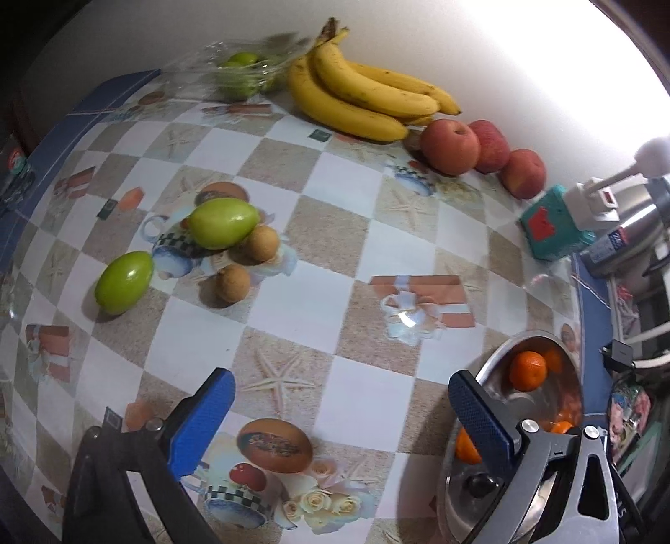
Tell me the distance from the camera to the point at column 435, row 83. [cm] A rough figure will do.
About 27 cm

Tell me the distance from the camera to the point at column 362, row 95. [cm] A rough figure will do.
About 22 cm

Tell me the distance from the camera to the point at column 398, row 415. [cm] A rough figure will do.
About 18 cm

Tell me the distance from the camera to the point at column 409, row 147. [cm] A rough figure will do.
About 28 cm

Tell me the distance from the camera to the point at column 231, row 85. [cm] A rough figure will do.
About 23 cm

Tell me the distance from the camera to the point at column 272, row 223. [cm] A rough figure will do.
About 21 cm

